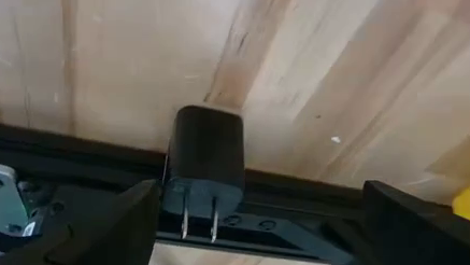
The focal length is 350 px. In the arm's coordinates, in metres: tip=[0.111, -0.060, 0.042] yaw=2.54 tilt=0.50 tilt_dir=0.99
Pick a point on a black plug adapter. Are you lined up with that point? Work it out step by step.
Black plug adapter: pixel (205, 157)
Where the gripper would land: (254, 82)
Offset right in the image ≈ -0.020 m
Offset up in the image ≈ -0.020 m
Image right, in the arm's axes = (cos(yaw), sin(yaw)) = (cos(2.54), sin(2.54)) = (-0.824, 0.566)
Image up, in the arm's axes = (-sin(yaw), cos(yaw)) = (-0.566, -0.824)
Move = offset right × image right + offset up × image up = -0.020 × (-0.824, 0.566) + (-0.020) × (-0.566, -0.824) = (0.028, 0.005) m
Target = tip + move = (0.111, -0.060) + (0.028, 0.005) = (0.139, -0.055) m
Length of the move = √(0.028² + 0.005²) = 0.028 m
Lined up (within 0.02 m)? 0.028 ≥ 0.02, so no
